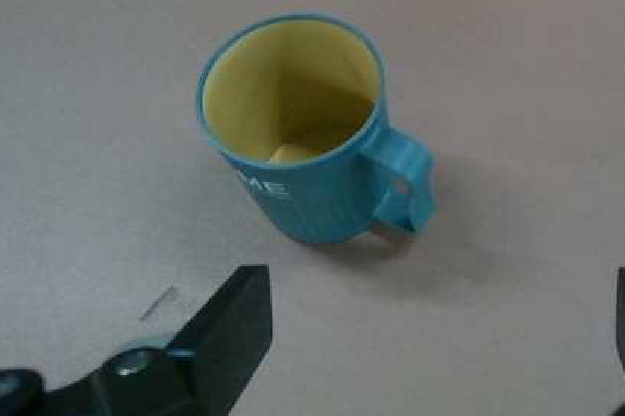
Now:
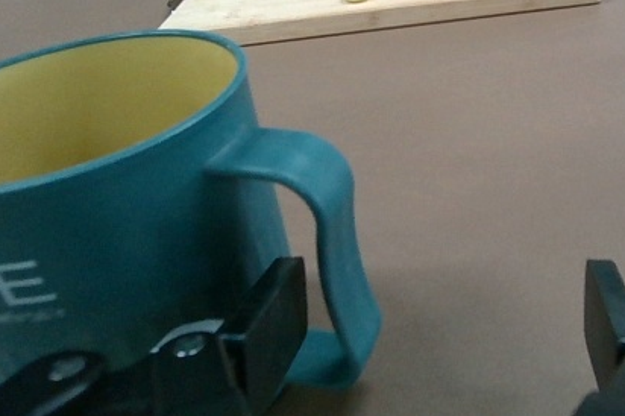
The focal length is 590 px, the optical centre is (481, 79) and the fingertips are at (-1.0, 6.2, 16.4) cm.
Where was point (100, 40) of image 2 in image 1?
[291, 17]
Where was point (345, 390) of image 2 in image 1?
[406, 234]
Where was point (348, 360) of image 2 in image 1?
[411, 225]
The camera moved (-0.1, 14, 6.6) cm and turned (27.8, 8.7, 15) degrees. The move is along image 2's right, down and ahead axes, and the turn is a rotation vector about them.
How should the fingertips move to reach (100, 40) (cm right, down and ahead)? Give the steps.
Match in image 1: (291, 17)
Lens distortion: small
With the camera's turn undone = (291, 17) rotated by (-27.8, -8.7, -15) degrees = (191, 395)
Parallax in y = 395 − 40 = 355 px
Pixels from centre = 395 − 79 = 316 px
Depth = (focal length × move down − pixels from centre × move ahead) / parallax = (590 × 14 − 316 × 6.6) / 355 = (8260 − 2085.6) / 355 = 6174.4 / 355 = 17.4 cm
Right of the camera = (x − centre x) × depth / focal length = (100 − 481) × 17.4 / 590 = -11.2 cm
Down from the camera = (y − centre y) × depth / focal length = (40 − 79) × 17.4 / 590 = -1.2 cm
Offset = (right, down, depth) − fingertips = (-11.2, -1.2, 17.4) − (-1.0, 6.2, 16.4) = (-10.2, -7.4, 1.0) cm
Is that point where the fingertips would close? no
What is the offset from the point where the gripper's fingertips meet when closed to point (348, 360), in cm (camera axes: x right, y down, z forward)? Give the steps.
Match in image 1: (411, 225)
Lens distortion: small
With the camera's turn undone = (411, 225) rotated by (-27.8, -8.7, -15) degrees = (381, 648)
Parallax in y = 648 − 360 = 288 px
Pixels from centre = 648 − 79 = 569 px
Depth = (focal length × move down − pixels from centre × move ahead) / parallax = (590 × 14 − 569 × 6.6) / 288 = (8260 − 3755.4) / 288 = 4504.6 / 288 = 15.6 cm
Right of the camera = (x − centre x) × depth / focal length = (348 − 481) × 15.6 / 590 = -3.5 cm
Down from the camera = (y − centre y) × depth / focal length = (360 − 79) × 15.6 / 590 = 7.4 cm
Offset = (right, down, depth) − fingertips = (-3.5, 7.4, 15.6) − (-1.0, 6.2, 16.4) = (-2.5, 1.2, -0.8) cm
Is that point where the fingertips would close? maybe
